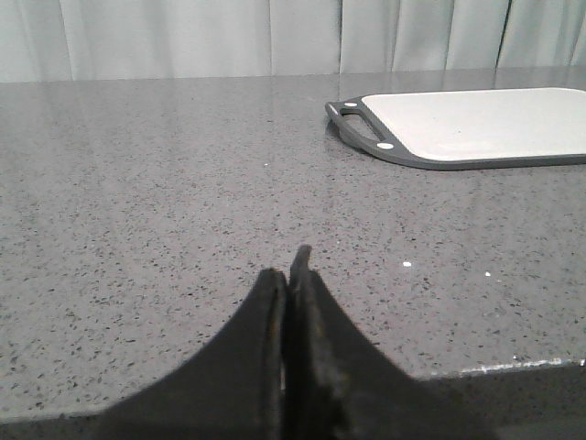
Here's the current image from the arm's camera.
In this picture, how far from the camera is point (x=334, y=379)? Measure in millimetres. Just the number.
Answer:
70
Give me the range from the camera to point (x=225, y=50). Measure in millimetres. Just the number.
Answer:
727
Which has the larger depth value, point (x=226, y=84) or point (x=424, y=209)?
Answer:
point (x=226, y=84)
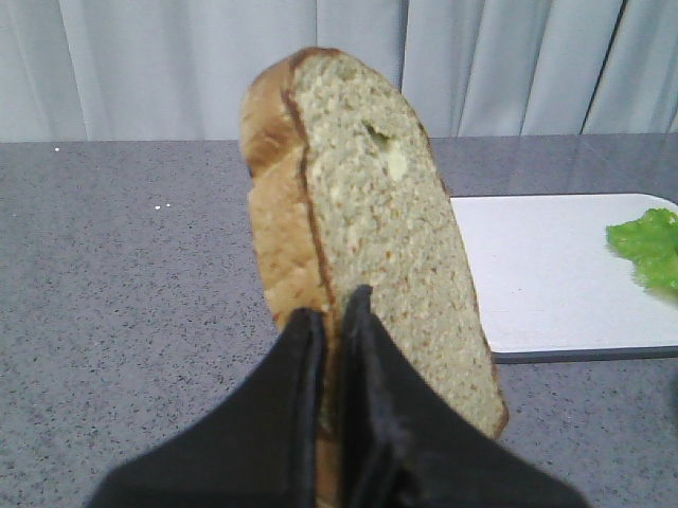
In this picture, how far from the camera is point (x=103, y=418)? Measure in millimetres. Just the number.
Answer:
356
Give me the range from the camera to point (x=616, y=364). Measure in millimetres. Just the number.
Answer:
406
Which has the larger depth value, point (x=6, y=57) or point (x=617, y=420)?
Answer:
point (x=6, y=57)
